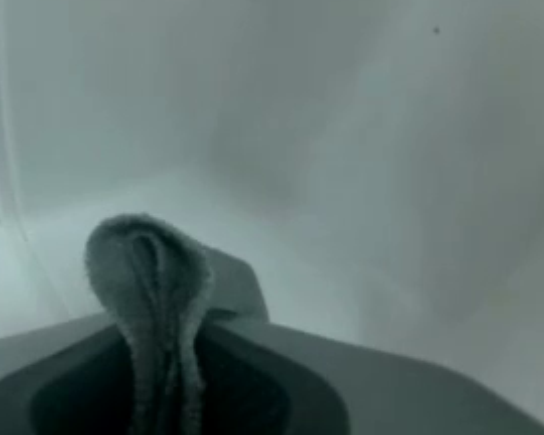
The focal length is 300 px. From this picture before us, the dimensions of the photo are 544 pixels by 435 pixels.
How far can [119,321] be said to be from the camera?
0.082 meters

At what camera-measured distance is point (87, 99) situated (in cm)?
11.1

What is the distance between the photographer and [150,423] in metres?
0.082

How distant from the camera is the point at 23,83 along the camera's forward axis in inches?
3.29

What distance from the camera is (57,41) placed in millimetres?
84

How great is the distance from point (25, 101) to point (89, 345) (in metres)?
0.099

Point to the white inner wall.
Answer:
(410, 27)

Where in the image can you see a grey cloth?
(148,321)

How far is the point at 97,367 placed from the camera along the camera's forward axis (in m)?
0.068

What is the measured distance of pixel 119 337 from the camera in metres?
0.078

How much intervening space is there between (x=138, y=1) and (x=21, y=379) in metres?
0.140

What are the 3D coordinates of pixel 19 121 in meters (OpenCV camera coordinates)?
(-0.104, -0.037, 0.093)

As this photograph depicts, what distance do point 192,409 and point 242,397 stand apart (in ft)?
0.059

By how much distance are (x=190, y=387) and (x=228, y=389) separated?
0.49 inches

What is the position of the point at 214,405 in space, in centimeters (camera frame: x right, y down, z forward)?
(-1.4, 5.8, 8.8)

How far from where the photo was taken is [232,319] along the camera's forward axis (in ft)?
0.317
